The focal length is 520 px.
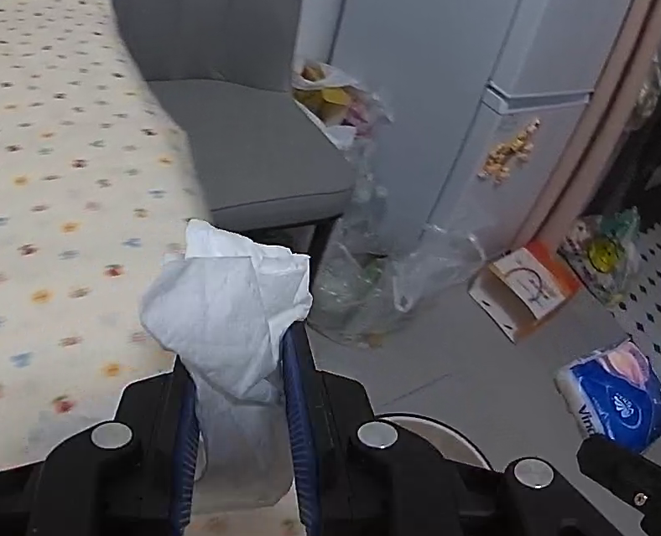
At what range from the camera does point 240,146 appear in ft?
2.755

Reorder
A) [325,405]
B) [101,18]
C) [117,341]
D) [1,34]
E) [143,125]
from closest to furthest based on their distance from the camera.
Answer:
[325,405] < [117,341] < [143,125] < [1,34] < [101,18]

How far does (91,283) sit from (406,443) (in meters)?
0.191

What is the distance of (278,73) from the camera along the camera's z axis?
3.224 ft

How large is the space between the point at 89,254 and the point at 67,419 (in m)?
0.089

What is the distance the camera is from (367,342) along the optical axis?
3.897ft

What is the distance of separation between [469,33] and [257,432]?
101.8cm

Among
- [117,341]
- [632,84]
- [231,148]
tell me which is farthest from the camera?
[632,84]

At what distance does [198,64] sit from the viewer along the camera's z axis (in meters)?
0.953

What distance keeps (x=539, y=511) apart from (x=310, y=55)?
1.359 m

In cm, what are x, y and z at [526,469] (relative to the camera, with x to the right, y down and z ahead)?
(3.1, 3.1, 7.0)

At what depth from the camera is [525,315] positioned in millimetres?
1286

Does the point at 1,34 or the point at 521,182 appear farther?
the point at 521,182

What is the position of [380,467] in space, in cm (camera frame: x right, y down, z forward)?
(0.8, 3.0, 7.3)

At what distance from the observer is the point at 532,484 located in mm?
67

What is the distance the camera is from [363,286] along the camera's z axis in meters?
1.076

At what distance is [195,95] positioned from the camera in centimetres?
91.4

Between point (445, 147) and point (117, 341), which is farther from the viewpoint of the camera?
point (445, 147)

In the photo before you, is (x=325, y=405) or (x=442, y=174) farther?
(x=442, y=174)

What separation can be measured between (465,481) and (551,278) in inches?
56.58

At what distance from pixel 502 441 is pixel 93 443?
1.189 m

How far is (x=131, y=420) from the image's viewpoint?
0.266ft

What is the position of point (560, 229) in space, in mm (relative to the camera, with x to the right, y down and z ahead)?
(691, -98, 1428)
